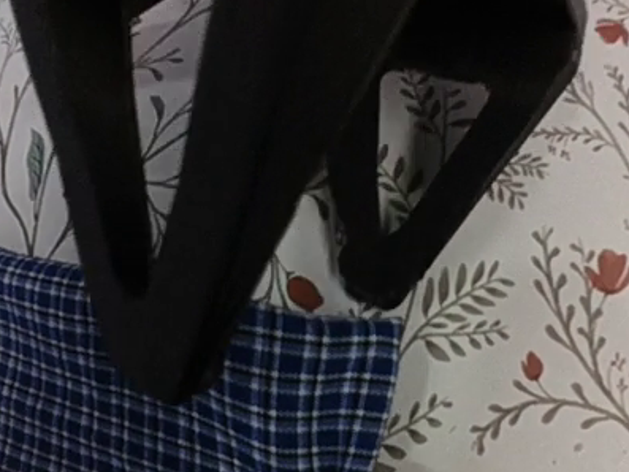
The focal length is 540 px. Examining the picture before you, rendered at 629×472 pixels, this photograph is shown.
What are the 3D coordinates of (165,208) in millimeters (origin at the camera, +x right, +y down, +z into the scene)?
(-44, -8, 156)

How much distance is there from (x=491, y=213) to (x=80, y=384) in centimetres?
12.3

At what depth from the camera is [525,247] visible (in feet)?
0.429

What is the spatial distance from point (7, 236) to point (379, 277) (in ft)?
0.420

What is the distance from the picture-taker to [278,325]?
121mm

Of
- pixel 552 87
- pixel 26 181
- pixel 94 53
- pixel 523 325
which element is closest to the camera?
pixel 94 53

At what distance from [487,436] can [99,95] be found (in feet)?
0.356

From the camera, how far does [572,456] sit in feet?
0.365

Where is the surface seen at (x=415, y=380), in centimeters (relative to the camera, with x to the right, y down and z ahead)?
(2.4, 3.5, 12.6)

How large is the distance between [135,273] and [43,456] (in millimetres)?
107

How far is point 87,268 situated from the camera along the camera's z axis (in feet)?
0.231

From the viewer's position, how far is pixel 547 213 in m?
0.132

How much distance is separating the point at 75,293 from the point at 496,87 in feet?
0.397

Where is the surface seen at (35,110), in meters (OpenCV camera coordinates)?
(-0.106, -0.048, 0.183)

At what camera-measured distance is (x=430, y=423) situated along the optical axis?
0.121 meters

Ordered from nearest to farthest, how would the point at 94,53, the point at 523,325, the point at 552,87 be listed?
the point at 94,53, the point at 552,87, the point at 523,325

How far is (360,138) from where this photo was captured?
0.430 ft

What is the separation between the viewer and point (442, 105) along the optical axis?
14.9 centimetres

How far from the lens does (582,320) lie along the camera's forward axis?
0.122 meters

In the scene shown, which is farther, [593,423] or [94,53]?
[593,423]

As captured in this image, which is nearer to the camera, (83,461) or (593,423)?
(593,423)

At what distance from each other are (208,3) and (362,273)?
0.386 feet

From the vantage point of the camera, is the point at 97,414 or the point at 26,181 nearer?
the point at 97,414
